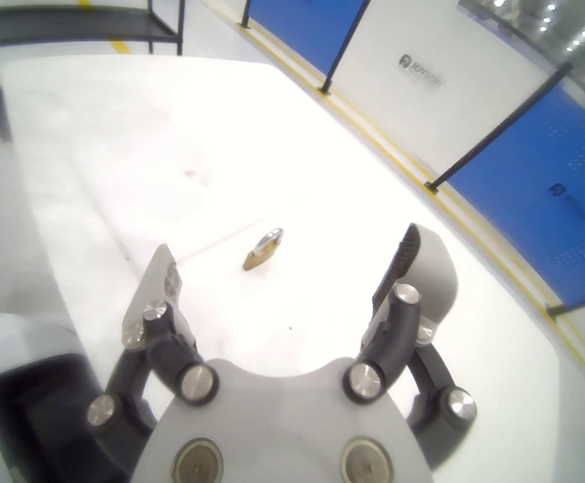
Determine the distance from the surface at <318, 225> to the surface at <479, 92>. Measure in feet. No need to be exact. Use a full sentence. distance from the surface at <318, 225> to the surface at <479, 92> is roughly 7 ft
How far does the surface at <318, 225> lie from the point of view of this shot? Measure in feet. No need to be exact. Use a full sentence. Seen from the camera, the surface at <318, 225> lies at a depth of 1 ft.
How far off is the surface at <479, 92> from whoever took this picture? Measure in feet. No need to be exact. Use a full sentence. The range from the camera to the surface at <479, 92> is 5 ft.
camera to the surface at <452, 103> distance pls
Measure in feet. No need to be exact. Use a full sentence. From the lens, the surface at <452, 103> is about 5 ft away.
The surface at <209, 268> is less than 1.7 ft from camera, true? Yep.
